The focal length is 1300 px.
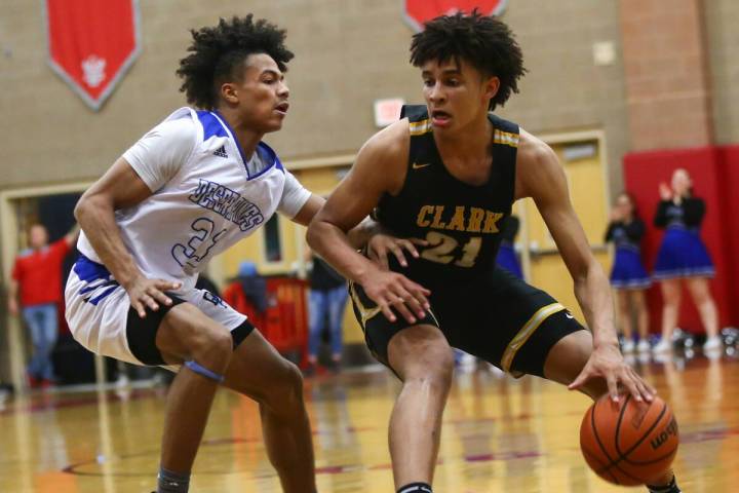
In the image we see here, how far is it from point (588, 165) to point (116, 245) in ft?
36.1

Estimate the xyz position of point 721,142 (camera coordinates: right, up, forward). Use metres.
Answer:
(3.94, 1.17, 14.55)

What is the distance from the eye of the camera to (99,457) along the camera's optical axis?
7.66 m

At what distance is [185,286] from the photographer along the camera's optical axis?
4.91 metres

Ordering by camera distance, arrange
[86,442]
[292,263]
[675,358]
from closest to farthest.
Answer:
[86,442]
[675,358]
[292,263]

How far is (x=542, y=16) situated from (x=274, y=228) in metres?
4.13

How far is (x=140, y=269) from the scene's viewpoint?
468cm

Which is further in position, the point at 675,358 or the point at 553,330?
the point at 675,358

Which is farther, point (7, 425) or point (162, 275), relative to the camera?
point (7, 425)

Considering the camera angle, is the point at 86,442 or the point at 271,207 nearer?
the point at 271,207

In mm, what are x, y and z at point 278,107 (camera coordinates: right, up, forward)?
(-352, 539, 5027)

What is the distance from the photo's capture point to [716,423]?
7.20 meters

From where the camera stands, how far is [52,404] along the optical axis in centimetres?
1320

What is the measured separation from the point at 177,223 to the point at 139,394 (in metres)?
8.91

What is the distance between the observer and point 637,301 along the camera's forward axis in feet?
46.8

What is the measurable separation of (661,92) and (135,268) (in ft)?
35.6

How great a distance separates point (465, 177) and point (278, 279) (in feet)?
34.6

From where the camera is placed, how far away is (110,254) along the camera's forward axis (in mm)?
4570

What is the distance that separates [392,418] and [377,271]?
49 centimetres

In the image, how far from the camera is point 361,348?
15.7m

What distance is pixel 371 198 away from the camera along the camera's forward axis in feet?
14.4

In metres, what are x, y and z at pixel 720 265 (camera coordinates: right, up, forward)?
(3.88, -0.21, 14.37)

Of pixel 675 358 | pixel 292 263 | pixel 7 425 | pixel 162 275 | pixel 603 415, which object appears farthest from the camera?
pixel 292 263
